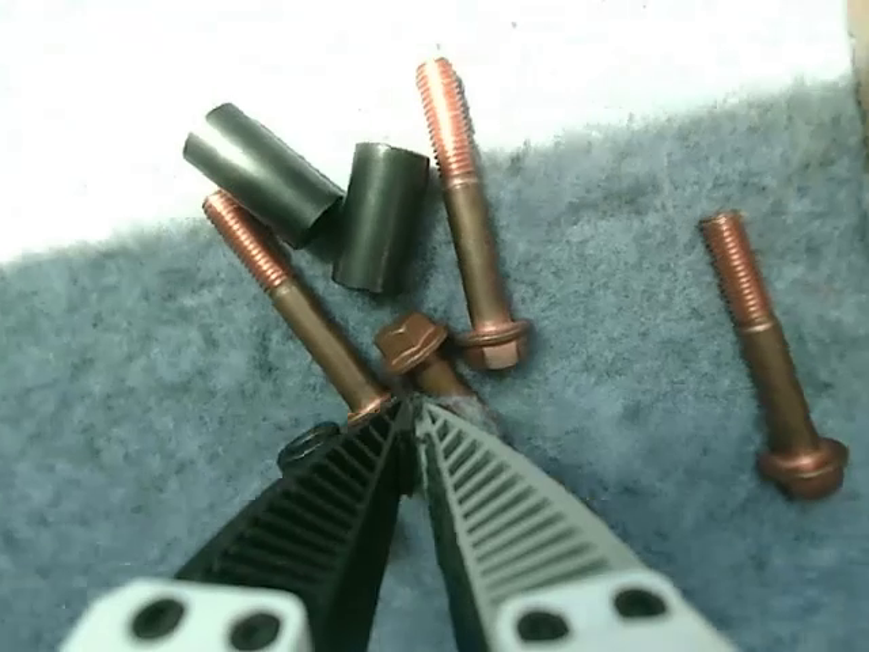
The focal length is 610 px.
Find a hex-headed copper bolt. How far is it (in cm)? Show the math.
Position in the image: (804, 462)
Edges: (711, 257), (819, 496)
Size in pixels = √((819 − 711)² + (496 − 257)²) = 262 px
Physical size ≈ 6.6 cm
Distance = focal length × physical size ÷ size in pixels = 610 × 6.6 ÷ 262 = 15.4 cm
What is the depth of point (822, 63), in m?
0.151
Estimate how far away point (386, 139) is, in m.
0.152
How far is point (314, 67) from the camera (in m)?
0.149
